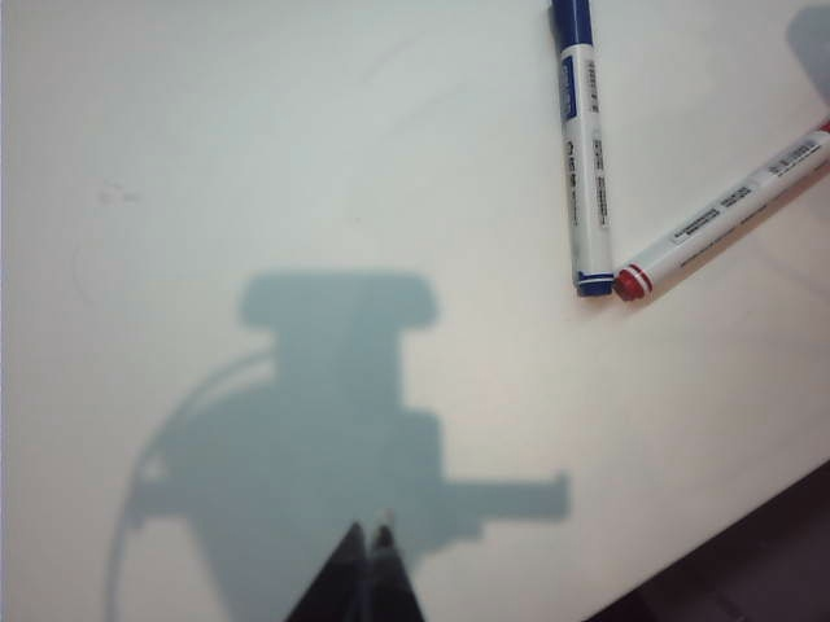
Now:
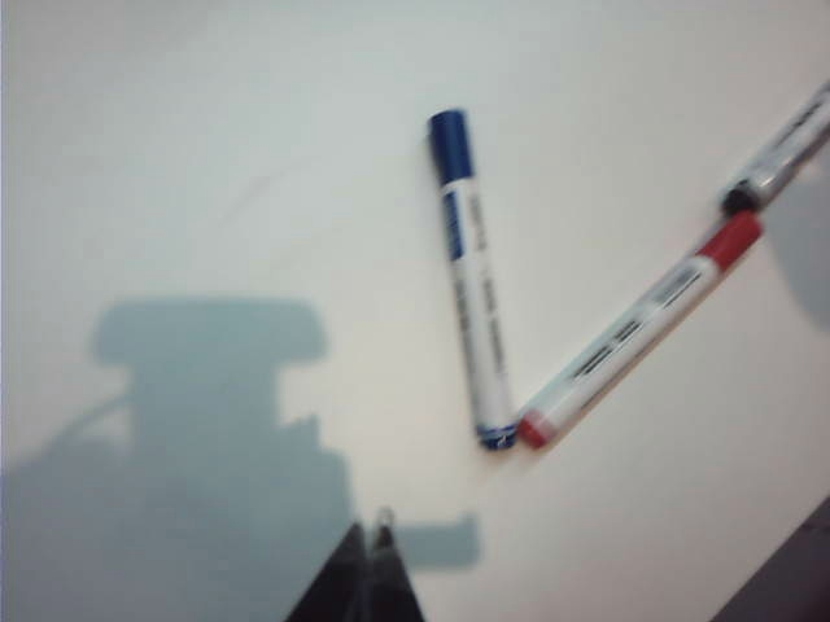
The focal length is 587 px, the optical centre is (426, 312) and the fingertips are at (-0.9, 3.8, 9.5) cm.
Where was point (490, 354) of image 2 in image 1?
[596, 208]
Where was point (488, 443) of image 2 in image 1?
[587, 290]
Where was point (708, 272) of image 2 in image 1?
[828, 146]
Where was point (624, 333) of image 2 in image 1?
[733, 199]
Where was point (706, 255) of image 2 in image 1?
[826, 131]
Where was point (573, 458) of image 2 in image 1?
[674, 313]
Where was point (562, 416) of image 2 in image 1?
[659, 273]
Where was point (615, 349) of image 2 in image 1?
[720, 213]
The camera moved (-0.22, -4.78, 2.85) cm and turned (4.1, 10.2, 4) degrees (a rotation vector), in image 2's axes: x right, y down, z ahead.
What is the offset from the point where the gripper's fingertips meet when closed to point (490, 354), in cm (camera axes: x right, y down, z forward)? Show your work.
Same point in image 1: (596, 208)
Lens distortion: small
Corrected for the turn = (596, 208) rotated by (-4.1, -10.2, -4) degrees = (480, 246)
Shift in y = 246 - 354 = -108 px
Pixels from centre = 246 - 312 = -66 px
Depth = (focal length * move down - pixels from centre * move ahead) / shift = (587 * (-4.78) - (-66) * 2.85) / (-108) = (-2805.86 - (-188.1)) / (-108) = -2617.76 / (-108) = 24.2 cm
Right of the camera = (x - centre x) * depth / focal length = (490 - 426) * 24.2 / 587 = 2.6 cm
Down from the camera = (y - centre y) * depth / focal length = (354 - 312) * 24.2 / 587 = 1.7 cm
Offset = (right, down, depth) - fingertips = (2.6, 1.7, 24.2) - (-0.9, 3.8, 9.5) = (3.5, -2.1, 14.7) cm
Would closing now pinch that exact spot? no
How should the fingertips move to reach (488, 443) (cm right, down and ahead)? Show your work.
Same point in image 1: (587, 290)
Lens distortion: small
Corrected for the turn = (587, 290) rotated by (-4.1, -10.2, -4) degrees = (478, 325)
Shift in y = 325 - 443 = -118 px
Pixels from centre = 325 - 312 = 13 px
Depth = (focal length * move down - pixels from centre * move ahead) / shift = (587 * (-4.78) - 13 * 2.85) / (-118) = (-2805.86 - 37.05) / (-118) = -2842.91 / (-118) = 24.1 cm
Right of the camera = (x - centre x) * depth / focal length = (488 - 426) * 24.1 / 587 = 2.5 cm
Down from the camera = (y - centre y) * depth / focal length = (443 - 312) * 24.1 / 587 = 5.4 cm
Offset = (right, down, depth) - fingertips = (2.5, 5.4, 24.1) - (-0.9, 3.8, 9.5) = (3.4, 1.6, 14.6) cm
Would closing now pinch that exact spot? no
